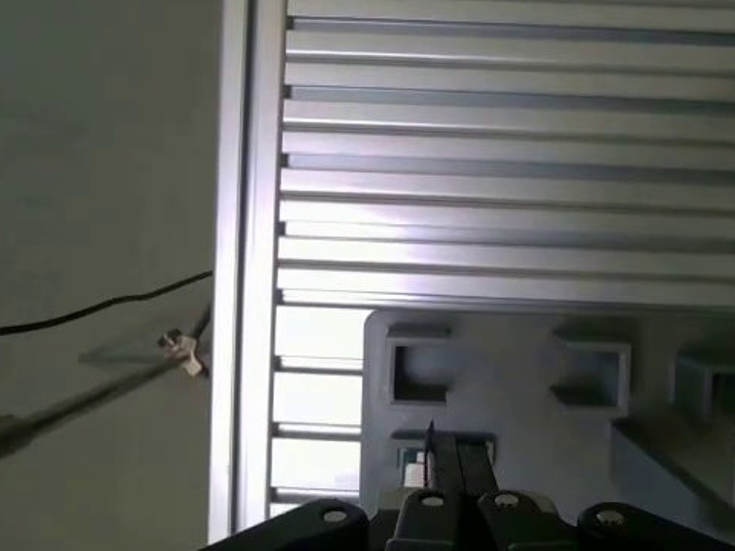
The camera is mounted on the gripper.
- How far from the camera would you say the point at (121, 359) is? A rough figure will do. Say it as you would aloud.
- one hundred twenty-three centimetres
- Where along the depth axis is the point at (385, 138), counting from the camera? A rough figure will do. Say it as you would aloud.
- thirty-five centimetres
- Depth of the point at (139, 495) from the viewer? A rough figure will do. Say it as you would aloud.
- one hundred twenty-four centimetres
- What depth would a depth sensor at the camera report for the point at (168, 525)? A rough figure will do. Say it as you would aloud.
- one hundred twenty-three centimetres
